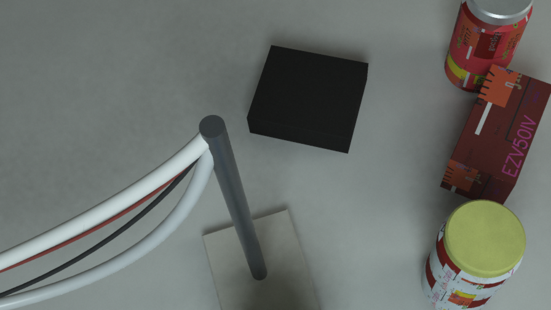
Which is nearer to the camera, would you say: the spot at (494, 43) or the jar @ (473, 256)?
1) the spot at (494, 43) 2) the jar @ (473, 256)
2)
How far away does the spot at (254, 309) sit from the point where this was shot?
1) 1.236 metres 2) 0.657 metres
2)
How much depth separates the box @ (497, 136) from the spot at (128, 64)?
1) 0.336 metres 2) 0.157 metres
2)
